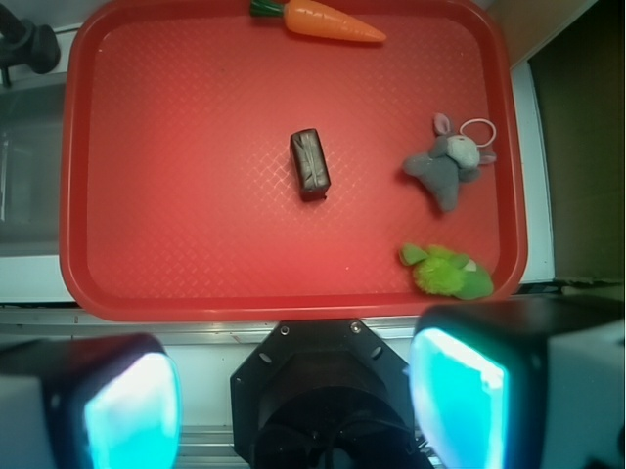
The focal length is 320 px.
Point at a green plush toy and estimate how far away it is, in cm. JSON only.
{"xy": [447, 273], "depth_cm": 26.3}
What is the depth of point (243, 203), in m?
0.28
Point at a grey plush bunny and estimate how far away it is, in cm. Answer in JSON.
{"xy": [449, 164], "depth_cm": 26.2}
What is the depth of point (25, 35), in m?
0.27
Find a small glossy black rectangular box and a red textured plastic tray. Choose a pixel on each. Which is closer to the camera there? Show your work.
Small glossy black rectangular box: pixel (310, 164), depth ~ 23.9 cm
Red textured plastic tray: pixel (177, 254), depth ~ 28.0 cm
Comparison: 23.9 < 28.0
Closer to the camera: small glossy black rectangular box
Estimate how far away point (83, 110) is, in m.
0.28
